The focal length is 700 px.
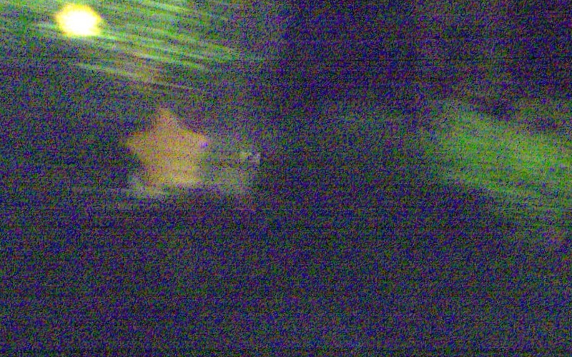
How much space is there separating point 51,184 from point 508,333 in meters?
4.91

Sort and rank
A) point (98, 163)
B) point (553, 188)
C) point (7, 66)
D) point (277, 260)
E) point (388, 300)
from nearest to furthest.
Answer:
point (7, 66), point (98, 163), point (277, 260), point (388, 300), point (553, 188)

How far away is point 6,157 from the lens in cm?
497

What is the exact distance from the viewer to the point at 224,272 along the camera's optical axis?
239 inches

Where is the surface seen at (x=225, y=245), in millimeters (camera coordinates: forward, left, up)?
(5988, 513, -554)

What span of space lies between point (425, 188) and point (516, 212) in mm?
1233

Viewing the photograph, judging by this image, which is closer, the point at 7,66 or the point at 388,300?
the point at 7,66

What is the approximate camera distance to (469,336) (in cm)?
719

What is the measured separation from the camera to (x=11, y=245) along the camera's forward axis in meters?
5.13

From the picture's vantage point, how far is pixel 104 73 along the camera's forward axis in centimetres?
479

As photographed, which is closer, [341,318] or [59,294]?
[59,294]

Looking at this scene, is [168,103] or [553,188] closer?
[168,103]

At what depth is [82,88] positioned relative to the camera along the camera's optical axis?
5.12m

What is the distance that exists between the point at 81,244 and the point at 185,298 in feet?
3.10

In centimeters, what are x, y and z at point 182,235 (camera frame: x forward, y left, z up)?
(582, 85, -46)

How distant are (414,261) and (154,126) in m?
2.89

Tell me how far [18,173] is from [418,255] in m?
3.94

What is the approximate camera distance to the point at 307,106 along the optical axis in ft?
23.4

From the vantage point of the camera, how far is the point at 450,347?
23.1 ft

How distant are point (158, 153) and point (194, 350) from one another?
5.14ft

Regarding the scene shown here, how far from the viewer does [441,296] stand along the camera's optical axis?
7032 mm

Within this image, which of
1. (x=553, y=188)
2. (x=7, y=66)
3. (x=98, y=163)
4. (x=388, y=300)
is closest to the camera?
(x=7, y=66)

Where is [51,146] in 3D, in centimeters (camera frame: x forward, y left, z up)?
(514, 167, 21)
